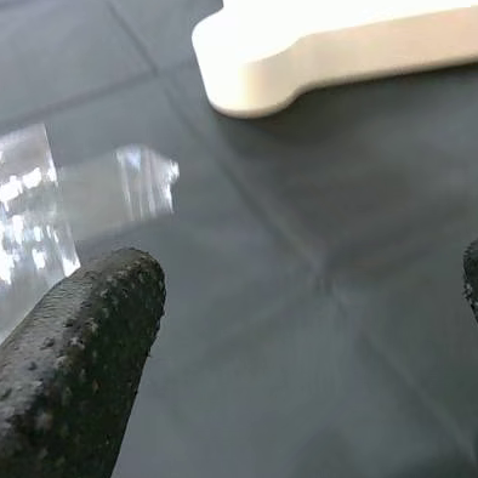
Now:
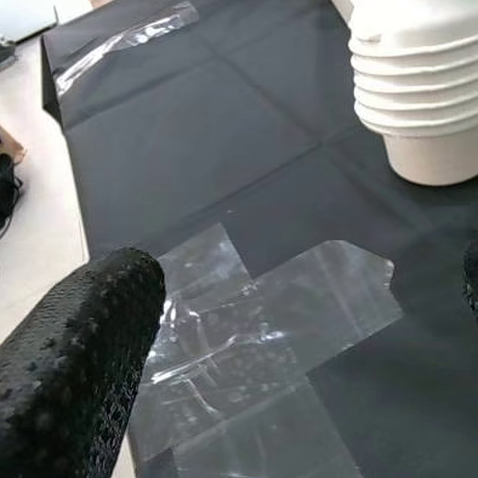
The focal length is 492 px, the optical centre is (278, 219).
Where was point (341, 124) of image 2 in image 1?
[178, 58]
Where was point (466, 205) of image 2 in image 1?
[253, 130]
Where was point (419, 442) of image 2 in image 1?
hidden
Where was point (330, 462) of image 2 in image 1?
hidden
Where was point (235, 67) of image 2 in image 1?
out of view
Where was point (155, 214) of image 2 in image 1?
out of view
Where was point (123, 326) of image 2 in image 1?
on the gripper
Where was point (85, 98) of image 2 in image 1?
out of view
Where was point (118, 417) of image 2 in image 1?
on the gripper
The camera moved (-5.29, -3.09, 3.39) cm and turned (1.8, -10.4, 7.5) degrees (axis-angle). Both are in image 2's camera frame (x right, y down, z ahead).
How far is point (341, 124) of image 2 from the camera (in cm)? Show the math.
Same point in image 1: (178, 58)
Lens distortion: small
With the camera's turn undone = (178, 58) rotated by (-1.8, 10.4, -7.5) degrees = (251, 87)
Shift in x = 251 − 341 = -90 px
Pixels from centre = 251 − 278 = -27 px
Depth = (focal length × move right − pixels from centre × move ahead) / shift = (492 × (-5.29) − (-27) × 3.39) / (-90) = (-2602.68 − (-91.53)) / (-90) = -2511.15 / (-90) = 27.9 cm
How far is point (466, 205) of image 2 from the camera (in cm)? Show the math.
Same point in image 1: (253, 130)
Lens distortion: small
With the camera's turn undone = (253, 130) rotated by (-1.8, 10.4, -7.5) degrees = (332, 144)
Shift in x = 332 − 466 = -134 px
Pixels from centre = 332 − 278 = 54 px
Depth = (focal length × move right − pixels from centre × move ahead) / shift = (492 × (-5.29) − 54 × 3.39) / (-134) = (-2602.68 − 183.06) / (-134) = -2785.74 / (-134) = 20.8 cm
